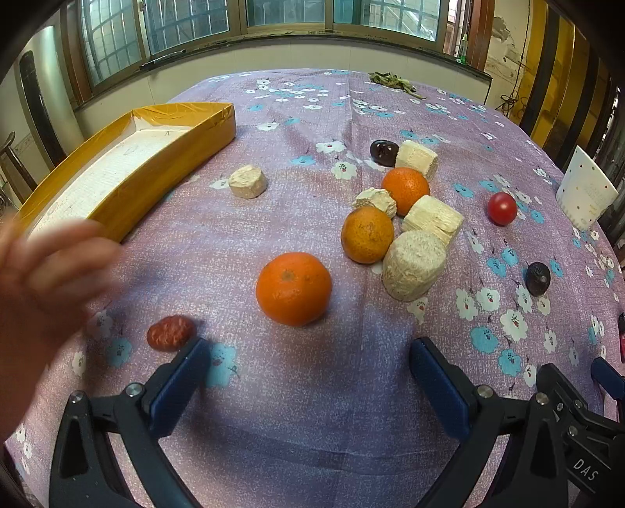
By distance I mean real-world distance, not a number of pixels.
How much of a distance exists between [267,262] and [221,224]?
0.048 metres

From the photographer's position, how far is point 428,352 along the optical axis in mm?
90

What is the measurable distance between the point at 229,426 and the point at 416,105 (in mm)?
491

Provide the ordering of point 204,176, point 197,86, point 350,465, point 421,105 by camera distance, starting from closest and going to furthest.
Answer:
point 350,465 → point 204,176 → point 421,105 → point 197,86

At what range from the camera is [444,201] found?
0.551 ft

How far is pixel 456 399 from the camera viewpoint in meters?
0.062

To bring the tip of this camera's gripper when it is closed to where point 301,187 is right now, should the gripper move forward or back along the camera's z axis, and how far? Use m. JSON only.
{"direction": "forward", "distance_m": 0.046}

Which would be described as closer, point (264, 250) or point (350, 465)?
point (350, 465)

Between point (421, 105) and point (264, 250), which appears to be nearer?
point (264, 250)

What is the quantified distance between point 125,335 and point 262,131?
0.794 ft

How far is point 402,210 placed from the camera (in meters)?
0.148

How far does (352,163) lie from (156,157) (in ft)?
0.516

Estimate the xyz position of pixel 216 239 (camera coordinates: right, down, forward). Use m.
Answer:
(-0.060, -0.019, 0.148)

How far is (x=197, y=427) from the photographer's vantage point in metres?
0.087

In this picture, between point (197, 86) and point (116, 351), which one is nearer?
point (116, 351)

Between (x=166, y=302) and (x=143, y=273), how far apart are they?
3.4 centimetres

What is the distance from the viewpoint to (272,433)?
0.289ft

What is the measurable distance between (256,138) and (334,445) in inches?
10.61

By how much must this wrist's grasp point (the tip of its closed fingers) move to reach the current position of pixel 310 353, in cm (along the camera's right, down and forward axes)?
(0.1, 0.5, -2.1)

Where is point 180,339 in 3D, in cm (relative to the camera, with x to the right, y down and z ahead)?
(-6.2, 3.4, 10.1)

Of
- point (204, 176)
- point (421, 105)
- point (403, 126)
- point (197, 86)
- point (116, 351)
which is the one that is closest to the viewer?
point (116, 351)

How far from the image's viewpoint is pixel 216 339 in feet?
0.369

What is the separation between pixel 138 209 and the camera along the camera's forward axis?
0.501 feet

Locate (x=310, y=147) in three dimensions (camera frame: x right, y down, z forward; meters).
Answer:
(0.002, -0.109, 0.196)

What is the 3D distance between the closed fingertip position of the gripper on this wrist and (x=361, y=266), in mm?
48

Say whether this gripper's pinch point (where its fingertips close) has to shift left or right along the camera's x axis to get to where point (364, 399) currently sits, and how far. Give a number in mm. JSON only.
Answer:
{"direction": "right", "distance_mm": 26}

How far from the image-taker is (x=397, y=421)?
8.9 centimetres
